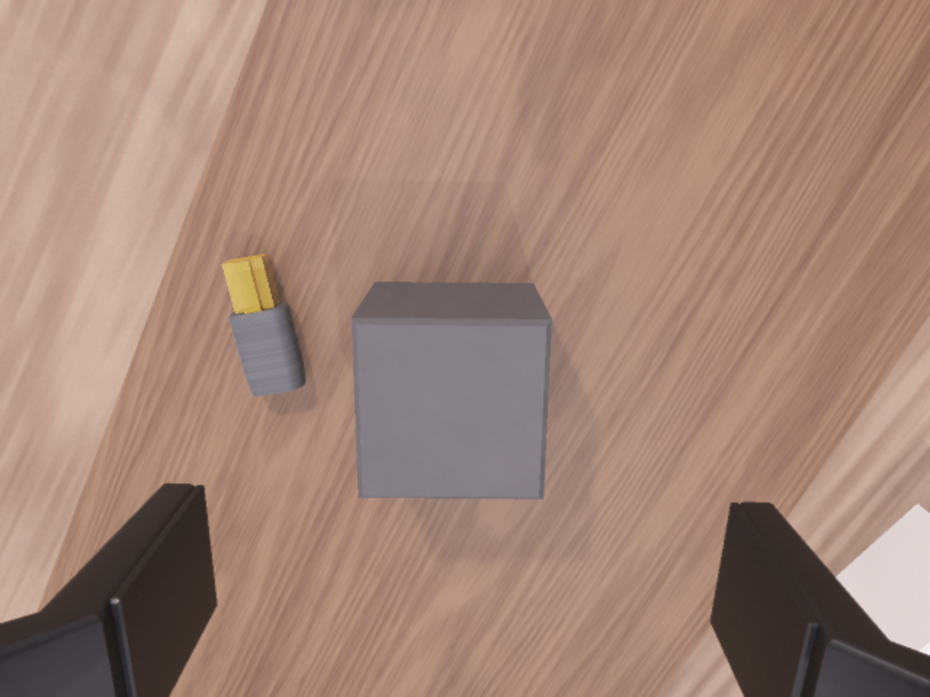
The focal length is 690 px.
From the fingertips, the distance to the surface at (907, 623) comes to 16.8 centimetres.
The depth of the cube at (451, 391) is 16.5 centimetres.
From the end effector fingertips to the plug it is 11.2 centimetres.
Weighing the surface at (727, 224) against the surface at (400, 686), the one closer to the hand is the surface at (727, 224).
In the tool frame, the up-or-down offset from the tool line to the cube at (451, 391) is 0.3 centimetres up.
